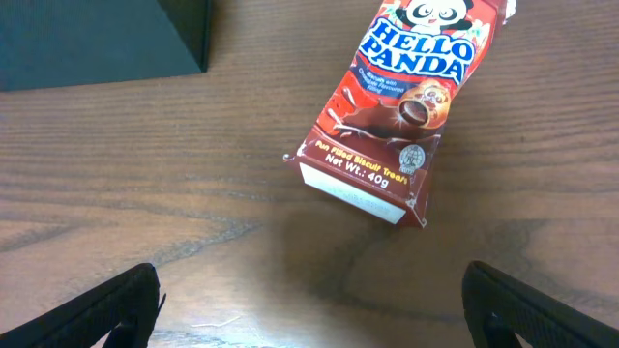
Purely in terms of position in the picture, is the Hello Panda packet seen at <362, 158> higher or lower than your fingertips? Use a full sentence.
In the picture, the Hello Panda packet seen at <362, 158> appears higher than the fingertips.
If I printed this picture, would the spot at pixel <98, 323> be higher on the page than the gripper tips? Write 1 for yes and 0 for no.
0.
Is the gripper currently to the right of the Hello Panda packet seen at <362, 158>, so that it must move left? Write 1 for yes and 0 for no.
0
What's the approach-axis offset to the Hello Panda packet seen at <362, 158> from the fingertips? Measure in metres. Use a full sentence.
For the fingertips to be even with the Hello Panda packet seen at <362, 158>, the arm must advance 0.059 m.
